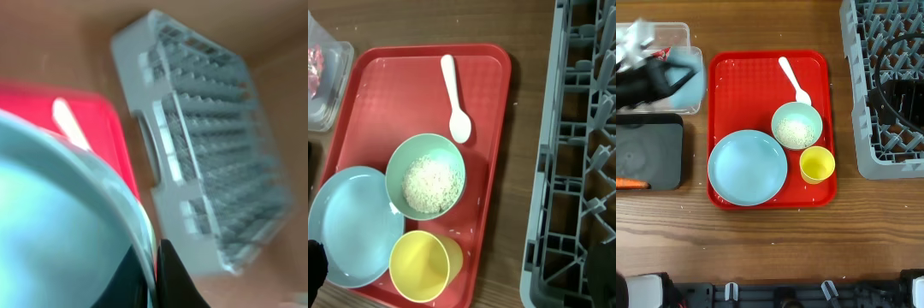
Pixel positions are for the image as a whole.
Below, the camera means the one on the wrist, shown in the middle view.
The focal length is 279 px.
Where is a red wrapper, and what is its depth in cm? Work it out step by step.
Pixel: (311, 63)
Edges: (311, 48), (311, 98)
Span in pixels = 98 - 48 = 50 px
Actual span ~ 8.5 cm
Distance = focal length * actual span / span in pixels = 279 * 8.5 / 50 = 47.4 cm
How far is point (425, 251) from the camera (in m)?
0.37
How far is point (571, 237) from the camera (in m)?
0.33
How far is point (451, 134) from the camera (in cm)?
42.7
